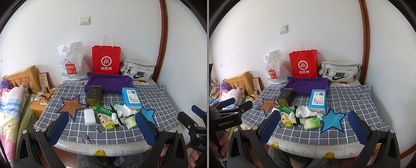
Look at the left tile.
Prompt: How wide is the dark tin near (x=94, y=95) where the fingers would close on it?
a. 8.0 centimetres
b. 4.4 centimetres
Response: a

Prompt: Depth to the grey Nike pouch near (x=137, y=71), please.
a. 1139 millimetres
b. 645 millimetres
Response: b

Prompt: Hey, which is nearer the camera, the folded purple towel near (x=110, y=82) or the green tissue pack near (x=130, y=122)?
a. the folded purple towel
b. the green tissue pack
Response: b

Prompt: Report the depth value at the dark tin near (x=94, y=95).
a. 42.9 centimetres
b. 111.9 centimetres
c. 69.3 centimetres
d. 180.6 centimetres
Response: a

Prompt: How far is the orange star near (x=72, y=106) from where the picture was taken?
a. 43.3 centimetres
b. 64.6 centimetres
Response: a

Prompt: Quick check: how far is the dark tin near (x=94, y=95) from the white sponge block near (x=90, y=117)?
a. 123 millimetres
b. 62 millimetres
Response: a

